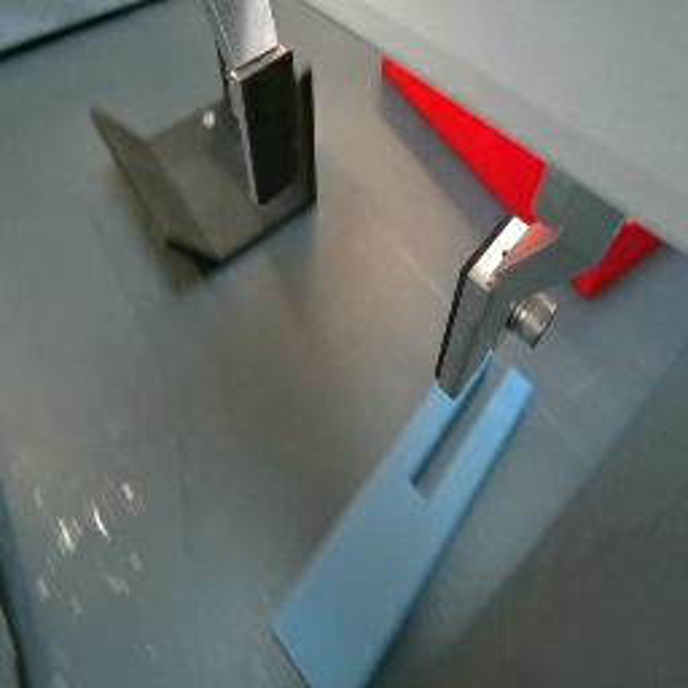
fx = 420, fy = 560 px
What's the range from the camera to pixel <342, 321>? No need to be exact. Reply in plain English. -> The depth is 10 in.
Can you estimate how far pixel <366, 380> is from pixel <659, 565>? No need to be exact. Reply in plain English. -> Close to 5 in.
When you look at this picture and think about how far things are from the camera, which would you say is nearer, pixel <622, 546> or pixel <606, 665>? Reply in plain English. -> That would be pixel <606, 665>.
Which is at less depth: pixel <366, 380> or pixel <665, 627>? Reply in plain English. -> Going with pixel <665, 627>.
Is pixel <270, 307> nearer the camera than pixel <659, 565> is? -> nope
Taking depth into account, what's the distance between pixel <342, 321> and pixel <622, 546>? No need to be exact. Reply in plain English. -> It's about 6 in.
